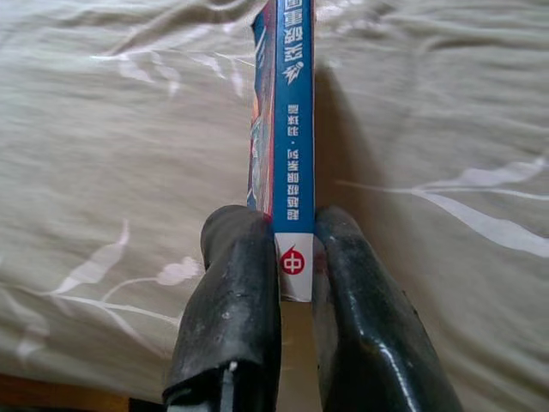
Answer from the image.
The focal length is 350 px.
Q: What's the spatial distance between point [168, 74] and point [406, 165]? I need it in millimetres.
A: approximately 218 millimetres
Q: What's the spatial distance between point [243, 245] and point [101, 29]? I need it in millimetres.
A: approximately 361 millimetres
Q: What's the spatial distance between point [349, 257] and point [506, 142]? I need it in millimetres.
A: approximately 222 millimetres
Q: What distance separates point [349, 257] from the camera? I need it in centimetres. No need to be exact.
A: approximately 7 centimetres
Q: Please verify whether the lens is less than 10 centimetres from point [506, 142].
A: no
